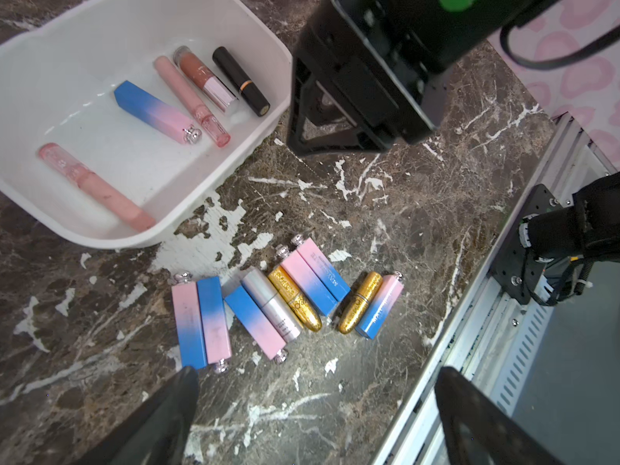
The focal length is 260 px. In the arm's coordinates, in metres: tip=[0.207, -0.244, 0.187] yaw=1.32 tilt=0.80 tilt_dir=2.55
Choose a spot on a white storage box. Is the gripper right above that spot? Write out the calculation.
White storage box: pixel (32, 92)
Where the gripper would land: (261, 336)
Gap right in the picture ≈ -0.197 m
Gap up in the picture ≈ 0.184 m
Picture right, in the arm's axes = (cos(yaw), sin(yaw)) = (cos(1.32), sin(1.32)) = (0.248, 0.969)
Picture up, in the arm's axes = (-sin(yaw), cos(yaw)) = (-0.969, 0.248)
Move = gap right × picture right + gap up × picture up = -0.197 × (0.248, 0.969) + 0.184 × (-0.969, 0.248) = (-0.227, -0.145) m
Goal = tip + move = (0.207, -0.244) + (-0.227, -0.145) = (-0.020, -0.389) m
Length of the move = √((-0.227)² + (-0.145)²) = 0.269 m
Lined up (within 0.02 m)? 0.269 ≥ 0.02, so no
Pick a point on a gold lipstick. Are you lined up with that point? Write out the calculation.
Gold lipstick: pixel (365, 293)
Where the gripper would land: (261, 336)
Gap right in the picture ≈ 0.111 m
Gap up in the picture ≈ 0.038 m
Picture right, in the arm's axes = (cos(yaw), sin(yaw)) = (cos(1.32), sin(1.32)) = (0.248, 0.969)
Picture up, in the arm's axes = (-sin(yaw), cos(yaw)) = (-0.969, 0.248)
Move = gap right × picture right + gap up × picture up = 0.111 × (0.248, 0.969) + 0.038 × (-0.969, 0.248) = (-0.009, 0.117) m
Goal = tip + move = (0.207, -0.244) + (-0.009, 0.117) = (0.198, -0.127) m
Length of the move = √((-0.009)² + 0.117²) = 0.117 m
Lined up (within 0.02 m)? 0.117 ≥ 0.02, so no
